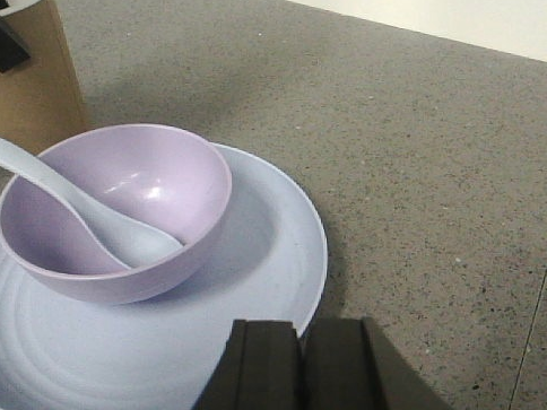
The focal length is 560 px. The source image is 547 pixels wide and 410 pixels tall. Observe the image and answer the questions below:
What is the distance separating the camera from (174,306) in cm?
34.8

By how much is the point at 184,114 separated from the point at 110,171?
0.432 feet

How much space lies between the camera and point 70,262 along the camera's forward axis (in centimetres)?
35.1

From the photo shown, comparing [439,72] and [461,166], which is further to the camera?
[439,72]

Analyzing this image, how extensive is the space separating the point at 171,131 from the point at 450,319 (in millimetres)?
219

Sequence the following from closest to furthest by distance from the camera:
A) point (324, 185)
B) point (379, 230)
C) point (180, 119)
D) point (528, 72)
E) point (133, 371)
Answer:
point (133, 371), point (379, 230), point (324, 185), point (180, 119), point (528, 72)

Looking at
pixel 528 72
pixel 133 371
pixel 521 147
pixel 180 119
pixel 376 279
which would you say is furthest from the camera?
pixel 528 72

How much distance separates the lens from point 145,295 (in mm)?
312

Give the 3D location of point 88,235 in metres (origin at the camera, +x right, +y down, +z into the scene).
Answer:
(-0.121, 0.020, 0.377)

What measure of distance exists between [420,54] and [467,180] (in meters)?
0.198

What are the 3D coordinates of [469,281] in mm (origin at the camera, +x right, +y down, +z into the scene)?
(128, 50, 362)

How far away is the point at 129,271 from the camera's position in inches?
11.49

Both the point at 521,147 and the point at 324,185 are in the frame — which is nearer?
the point at 324,185

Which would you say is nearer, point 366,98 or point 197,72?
point 366,98

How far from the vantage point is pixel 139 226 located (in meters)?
0.384

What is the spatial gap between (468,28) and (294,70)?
0.631 ft

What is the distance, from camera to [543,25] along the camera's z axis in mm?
544

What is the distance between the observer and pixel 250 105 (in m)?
0.514

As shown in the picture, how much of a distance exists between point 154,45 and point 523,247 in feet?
1.368

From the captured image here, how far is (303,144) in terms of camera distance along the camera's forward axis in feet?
1.543

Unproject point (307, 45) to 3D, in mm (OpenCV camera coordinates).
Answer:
(37, -168, 594)

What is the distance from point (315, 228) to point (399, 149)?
0.142m

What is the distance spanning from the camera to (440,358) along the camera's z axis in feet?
1.062
